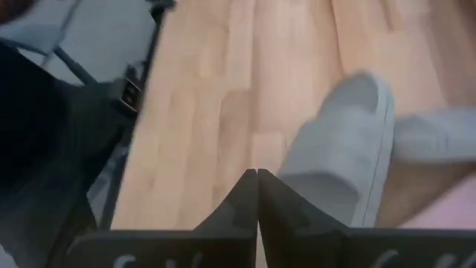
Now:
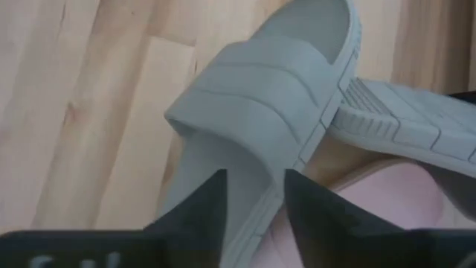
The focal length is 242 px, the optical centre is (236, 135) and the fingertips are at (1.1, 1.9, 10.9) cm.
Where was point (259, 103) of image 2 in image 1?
[336, 146]
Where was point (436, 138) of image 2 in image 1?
out of view
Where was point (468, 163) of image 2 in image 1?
out of view
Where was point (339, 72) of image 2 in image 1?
[382, 118]
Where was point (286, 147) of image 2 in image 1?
[362, 168]
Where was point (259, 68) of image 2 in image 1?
[329, 130]
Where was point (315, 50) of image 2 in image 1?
[361, 109]
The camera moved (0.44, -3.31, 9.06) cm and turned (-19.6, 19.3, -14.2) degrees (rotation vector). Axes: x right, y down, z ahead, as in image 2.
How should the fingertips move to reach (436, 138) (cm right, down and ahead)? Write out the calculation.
Match in image 1: out of view, so can't triangulate
Estimated depth ~ 15.4 cm
Right of the camera ~ 13.0 cm
Down from the camera ~ 0.2 cm
From the fingertips = (right, down, depth) - fingertips = (13.0, 0.2, 15.4) - (1.1, 1.9, 10.9) = (11.9, -1.7, 4.5) cm
Would the fingertips close on that exact spot? no
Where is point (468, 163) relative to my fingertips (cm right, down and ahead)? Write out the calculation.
Match in image 1: out of view, so can't triangulate
Estimated depth ~ 15.5 cm
Right of the camera ~ 15.1 cm
Down from the camera ~ 1.8 cm
From the fingertips = (right, down, depth) - fingertips = (15.1, 1.8, 15.5) - (1.1, 1.9, 10.9) = (14.0, -0.1, 4.6) cm
Would the fingertips close on that exact spot? no
